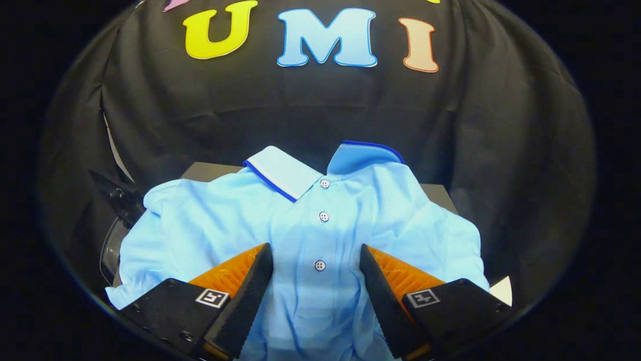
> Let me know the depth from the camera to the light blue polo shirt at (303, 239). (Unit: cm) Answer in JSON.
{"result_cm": 15.2}
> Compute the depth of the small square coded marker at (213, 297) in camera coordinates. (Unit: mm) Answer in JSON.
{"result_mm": 62}
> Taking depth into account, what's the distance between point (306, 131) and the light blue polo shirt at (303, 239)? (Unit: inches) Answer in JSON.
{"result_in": 24.6}
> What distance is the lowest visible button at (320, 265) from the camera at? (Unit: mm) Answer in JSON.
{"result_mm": 134}
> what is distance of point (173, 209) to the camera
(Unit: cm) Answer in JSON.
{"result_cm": 15.7}
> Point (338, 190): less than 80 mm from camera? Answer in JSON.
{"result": false}
